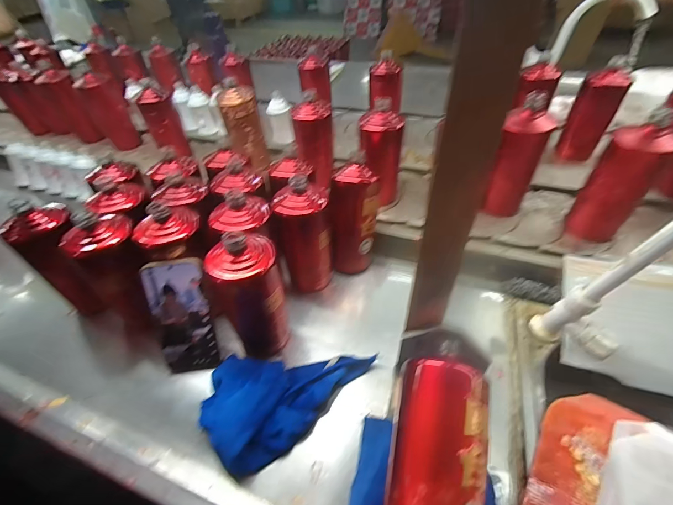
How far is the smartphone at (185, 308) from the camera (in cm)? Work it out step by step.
Edge pixels: (170, 260), (193, 371)
Physical span across the view: about 15.5 cm
Span in pixels = sqrt((193 - 170)^2 + (371 - 260)^2) = 113 px
Focal length: about 320 px
Depth = focal length * physical span / span in pixels = 320 * 15.5 / 113 = 43.9 cm
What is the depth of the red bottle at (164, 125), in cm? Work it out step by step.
Edge pixels: (148, 85), (180, 155)
Physical span across the view: about 18.3 cm
Span in pixels = sqrt((180 - 148)^2 + (155 - 85)^2) = 77 px
Depth = focal length * physical span / span in pixels = 320 * 18.3 / 77 = 76.1 cm
